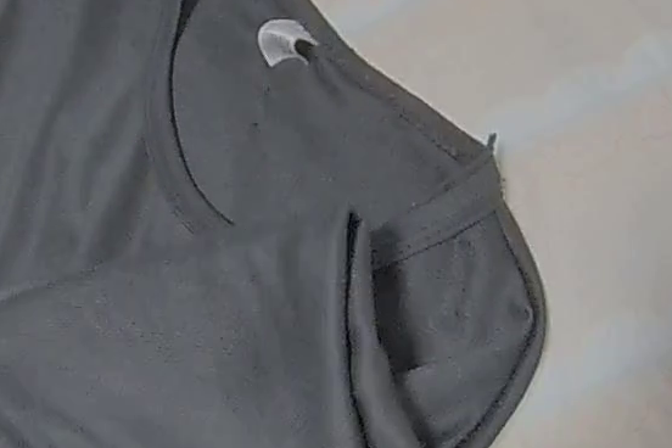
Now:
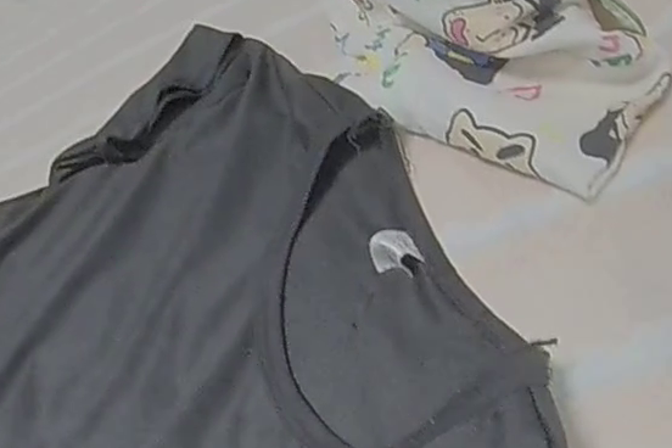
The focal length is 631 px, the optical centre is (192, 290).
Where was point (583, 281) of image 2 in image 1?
[490, 41]
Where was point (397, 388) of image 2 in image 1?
[312, 178]
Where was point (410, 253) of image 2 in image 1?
[303, 39]
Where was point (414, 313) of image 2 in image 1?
[317, 100]
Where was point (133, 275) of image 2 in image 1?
[4, 123]
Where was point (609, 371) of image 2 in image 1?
[533, 126]
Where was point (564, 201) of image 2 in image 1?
out of view
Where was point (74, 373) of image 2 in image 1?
out of view
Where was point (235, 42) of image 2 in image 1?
out of view
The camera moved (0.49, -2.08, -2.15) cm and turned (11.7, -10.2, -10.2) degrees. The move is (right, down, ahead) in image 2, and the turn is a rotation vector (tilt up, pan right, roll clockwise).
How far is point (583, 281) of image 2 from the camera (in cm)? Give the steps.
In image 1: (490, 41)
Lens distortion: too large to triangulate
Depth by eye ≈ 21.0 cm
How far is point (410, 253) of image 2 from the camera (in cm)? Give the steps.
In image 1: (303, 39)
Lens distortion: too large to triangulate
Depth by eye ≈ 24.8 cm
